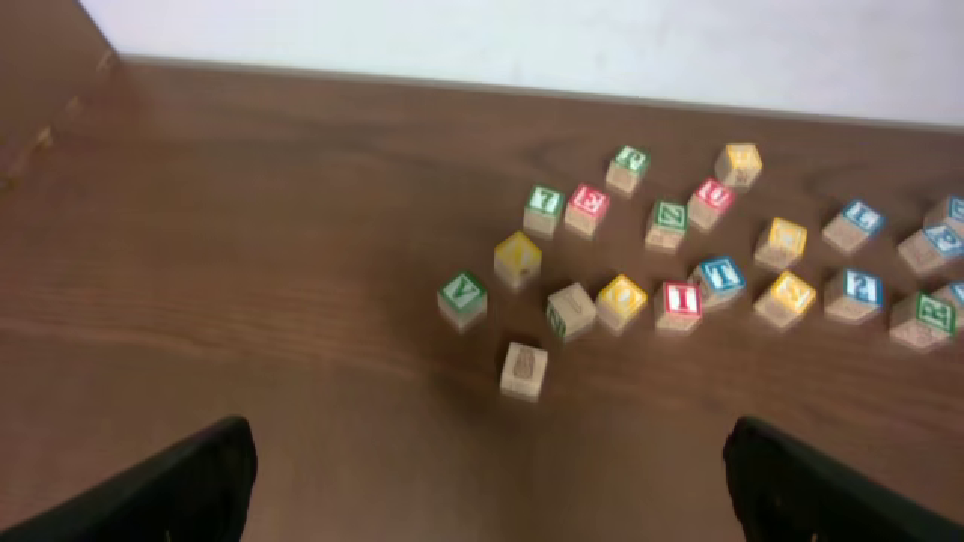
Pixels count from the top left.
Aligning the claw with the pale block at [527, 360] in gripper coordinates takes 3.3cm to the right and 15.3cm down.
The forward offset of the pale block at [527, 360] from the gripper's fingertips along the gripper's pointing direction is 23.5cm.
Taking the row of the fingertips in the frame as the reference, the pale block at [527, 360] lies above it.
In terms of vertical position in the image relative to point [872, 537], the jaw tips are further up.
